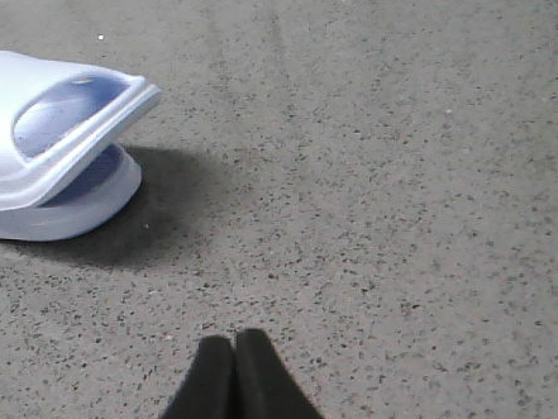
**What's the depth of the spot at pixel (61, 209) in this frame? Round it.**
31 centimetres

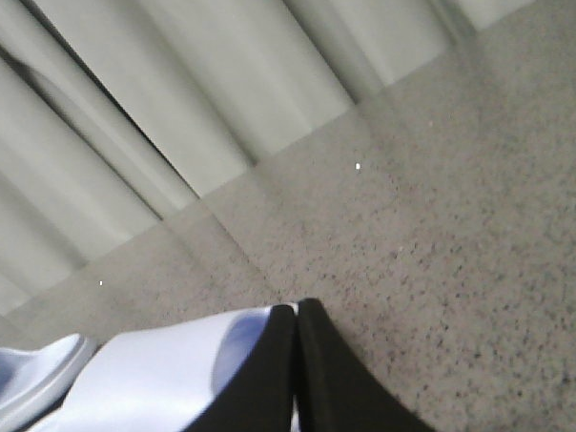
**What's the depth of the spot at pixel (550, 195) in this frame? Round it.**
24 centimetres

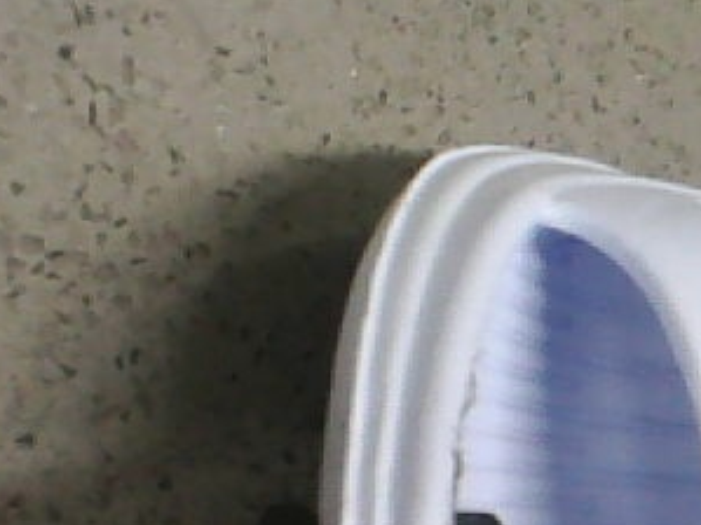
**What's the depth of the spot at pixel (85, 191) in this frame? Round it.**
16 centimetres

